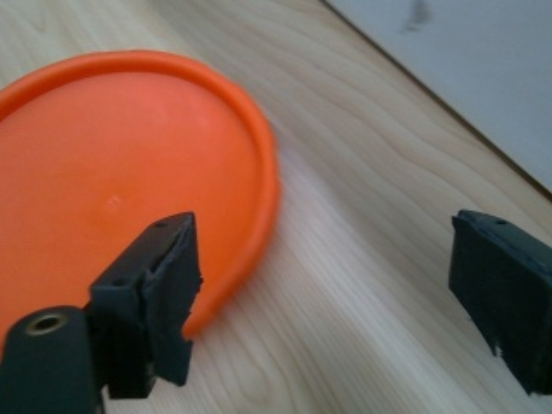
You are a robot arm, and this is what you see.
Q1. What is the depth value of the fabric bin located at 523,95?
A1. About 5.6 inches from the camera.

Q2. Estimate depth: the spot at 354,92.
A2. I'd estimate 7.6 inches.

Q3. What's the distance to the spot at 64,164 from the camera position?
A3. It's 7.2 inches away.

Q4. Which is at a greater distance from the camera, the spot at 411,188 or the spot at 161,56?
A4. It's the spot at 161,56.

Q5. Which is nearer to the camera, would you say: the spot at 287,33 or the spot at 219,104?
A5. Closer: the spot at 219,104

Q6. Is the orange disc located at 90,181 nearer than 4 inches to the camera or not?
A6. no

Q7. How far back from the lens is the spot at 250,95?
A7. The spot at 250,95 sits about 7.8 inches away.

